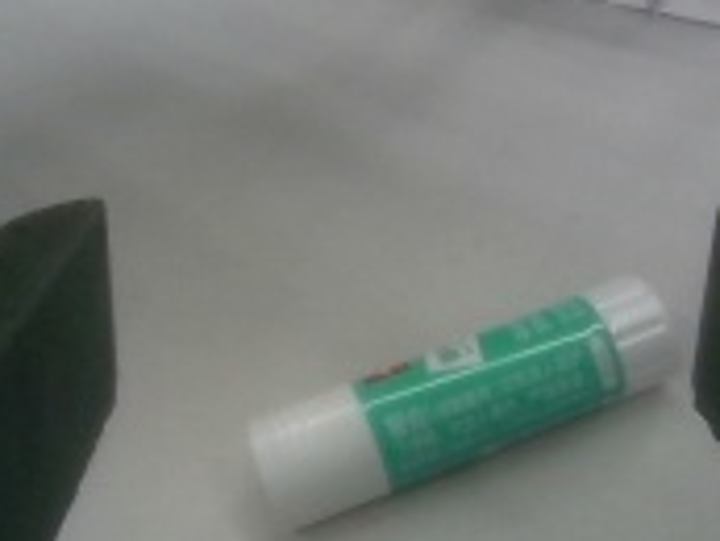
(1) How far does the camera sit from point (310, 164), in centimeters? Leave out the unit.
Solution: 29.5
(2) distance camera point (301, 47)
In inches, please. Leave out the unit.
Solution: 13.5
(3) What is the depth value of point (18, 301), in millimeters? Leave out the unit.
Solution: 77
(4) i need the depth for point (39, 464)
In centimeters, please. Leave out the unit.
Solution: 8.0
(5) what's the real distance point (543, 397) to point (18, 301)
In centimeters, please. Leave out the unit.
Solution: 14.4
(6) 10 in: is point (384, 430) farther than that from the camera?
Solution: no
